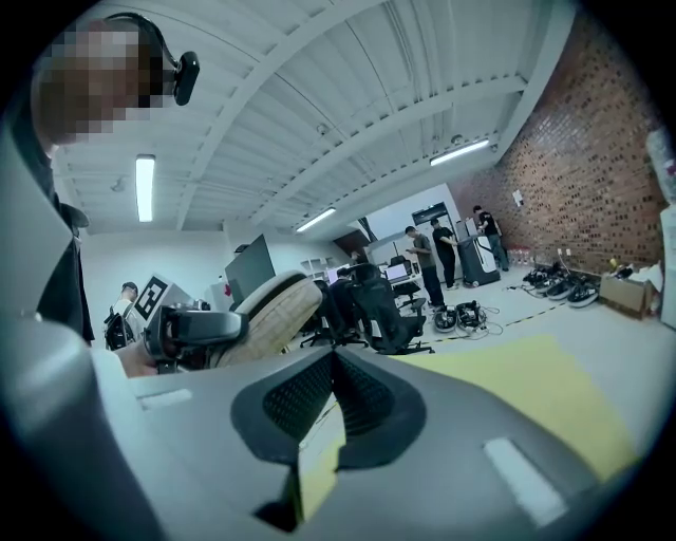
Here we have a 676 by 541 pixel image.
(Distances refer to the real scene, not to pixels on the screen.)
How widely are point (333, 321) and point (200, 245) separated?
2832 mm

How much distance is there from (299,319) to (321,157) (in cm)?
265.9

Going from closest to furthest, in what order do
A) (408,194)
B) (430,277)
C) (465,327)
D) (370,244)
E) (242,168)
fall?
(465,327) < (242,168) < (430,277) < (408,194) < (370,244)

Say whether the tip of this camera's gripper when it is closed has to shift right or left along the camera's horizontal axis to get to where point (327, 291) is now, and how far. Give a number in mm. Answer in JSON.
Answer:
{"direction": "left", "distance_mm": 109}

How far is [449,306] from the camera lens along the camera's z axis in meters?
2.012

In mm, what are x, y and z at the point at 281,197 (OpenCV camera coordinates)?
(-1029, -1320, 2709)

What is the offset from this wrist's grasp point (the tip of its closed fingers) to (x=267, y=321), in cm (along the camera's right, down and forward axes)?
(-5.6, -0.4, 2.8)

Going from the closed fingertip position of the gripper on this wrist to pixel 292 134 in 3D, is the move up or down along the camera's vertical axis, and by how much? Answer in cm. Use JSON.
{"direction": "up", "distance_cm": 171.1}

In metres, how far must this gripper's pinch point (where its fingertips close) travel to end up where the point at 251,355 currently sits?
0.075

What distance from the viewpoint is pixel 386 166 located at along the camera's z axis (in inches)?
111.61

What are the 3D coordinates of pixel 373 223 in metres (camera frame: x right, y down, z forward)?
(1.255, -1.548, 5.291)

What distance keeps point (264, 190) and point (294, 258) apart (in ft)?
6.346

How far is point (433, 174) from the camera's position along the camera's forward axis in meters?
2.918

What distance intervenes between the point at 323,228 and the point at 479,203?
5.137 metres

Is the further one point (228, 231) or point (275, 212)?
point (275, 212)

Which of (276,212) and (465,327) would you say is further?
(276,212)

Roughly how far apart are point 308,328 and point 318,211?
9.594 feet

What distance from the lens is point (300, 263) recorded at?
4205mm

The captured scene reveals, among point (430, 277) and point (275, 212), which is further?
point (275, 212)

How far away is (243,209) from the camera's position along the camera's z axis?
2.862 m

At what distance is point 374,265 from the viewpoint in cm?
126.8

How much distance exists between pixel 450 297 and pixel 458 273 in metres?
1.499

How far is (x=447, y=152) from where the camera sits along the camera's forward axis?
2.002 meters

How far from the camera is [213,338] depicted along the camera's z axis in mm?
111

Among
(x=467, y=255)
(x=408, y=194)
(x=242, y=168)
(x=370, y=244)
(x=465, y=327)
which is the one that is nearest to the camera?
(x=465, y=327)

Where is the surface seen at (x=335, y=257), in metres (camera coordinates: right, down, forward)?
(-0.058, -0.376, 5.410)

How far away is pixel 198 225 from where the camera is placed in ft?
8.231
